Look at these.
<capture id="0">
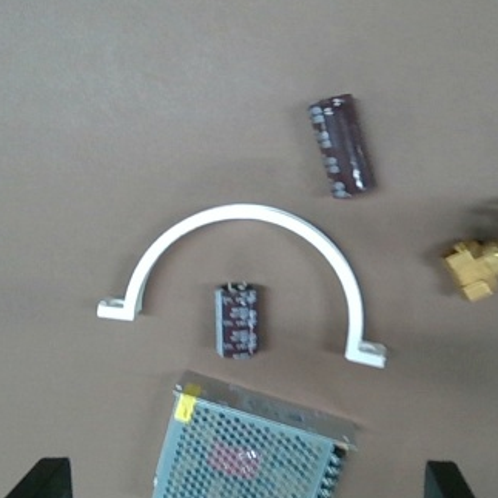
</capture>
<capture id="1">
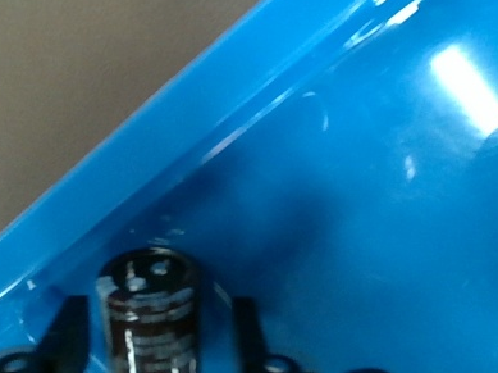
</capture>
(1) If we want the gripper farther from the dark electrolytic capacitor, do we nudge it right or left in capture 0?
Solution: Left.
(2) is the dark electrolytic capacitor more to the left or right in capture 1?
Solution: Left.
